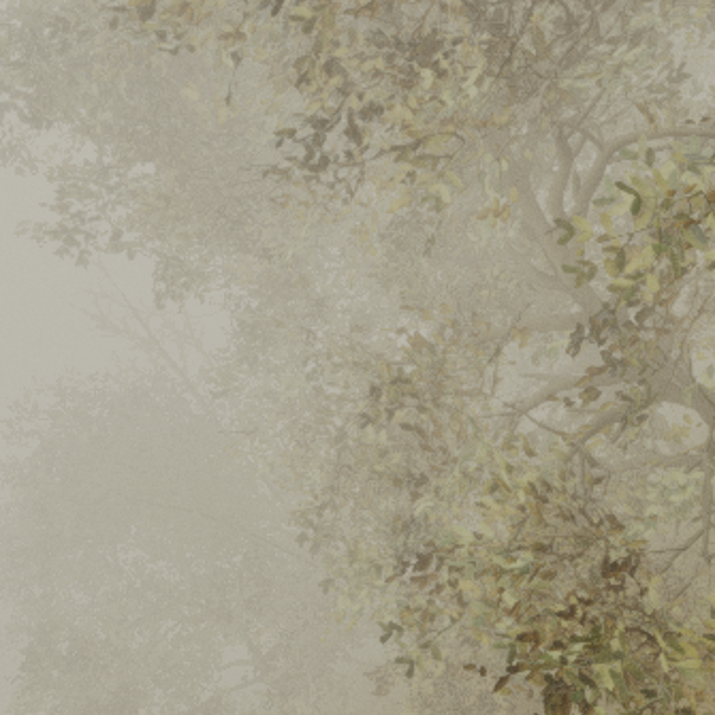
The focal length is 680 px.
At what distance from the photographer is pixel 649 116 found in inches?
222

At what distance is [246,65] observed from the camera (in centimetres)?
1176

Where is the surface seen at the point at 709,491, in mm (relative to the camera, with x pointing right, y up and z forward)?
(3333, -1265, 6408)

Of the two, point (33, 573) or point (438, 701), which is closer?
point (438, 701)

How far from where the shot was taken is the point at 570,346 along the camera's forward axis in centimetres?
598

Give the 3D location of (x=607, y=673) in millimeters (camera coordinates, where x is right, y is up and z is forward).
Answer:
(1711, -2156, 4670)

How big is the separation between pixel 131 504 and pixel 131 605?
2.83 m

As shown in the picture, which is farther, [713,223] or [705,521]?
[705,521]

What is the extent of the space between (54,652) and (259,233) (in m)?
11.7

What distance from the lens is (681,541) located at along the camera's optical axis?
44.2 ft

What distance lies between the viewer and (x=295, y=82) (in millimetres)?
5012

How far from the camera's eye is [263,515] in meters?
18.1

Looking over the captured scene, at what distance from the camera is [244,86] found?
12.0 meters

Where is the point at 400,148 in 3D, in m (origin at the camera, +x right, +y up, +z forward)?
(0.33, 1.59, 5.15)

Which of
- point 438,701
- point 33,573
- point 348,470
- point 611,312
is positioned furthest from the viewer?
point 33,573

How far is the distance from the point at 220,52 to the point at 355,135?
132 cm

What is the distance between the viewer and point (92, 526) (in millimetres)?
18314

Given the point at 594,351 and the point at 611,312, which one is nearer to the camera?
the point at 611,312

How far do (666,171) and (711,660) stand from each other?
3610 mm

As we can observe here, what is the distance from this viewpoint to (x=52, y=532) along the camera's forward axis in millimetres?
19067

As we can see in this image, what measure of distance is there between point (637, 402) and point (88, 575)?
59.7ft

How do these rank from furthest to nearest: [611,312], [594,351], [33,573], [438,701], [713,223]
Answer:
[33,573], [594,351], [438,701], [611,312], [713,223]

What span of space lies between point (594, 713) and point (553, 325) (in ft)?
17.7
